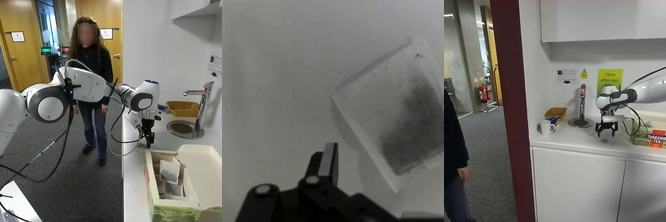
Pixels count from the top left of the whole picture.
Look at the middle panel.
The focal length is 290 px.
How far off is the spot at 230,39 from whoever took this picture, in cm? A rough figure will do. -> The estimated depth of the spot at 230,39 from the camera is 18 centimeters.
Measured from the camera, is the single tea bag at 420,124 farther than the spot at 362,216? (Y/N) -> Y.
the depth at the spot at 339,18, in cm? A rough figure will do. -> The spot at 339,18 lies at roughly 17 centimeters from the camera.
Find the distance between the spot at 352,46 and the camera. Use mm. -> The depth of the spot at 352,46 is 171 millimeters.
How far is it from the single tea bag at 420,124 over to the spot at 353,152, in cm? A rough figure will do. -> The single tea bag at 420,124 and the spot at 353,152 sit about 5 centimeters from each other.
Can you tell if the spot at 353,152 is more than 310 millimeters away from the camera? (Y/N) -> N.
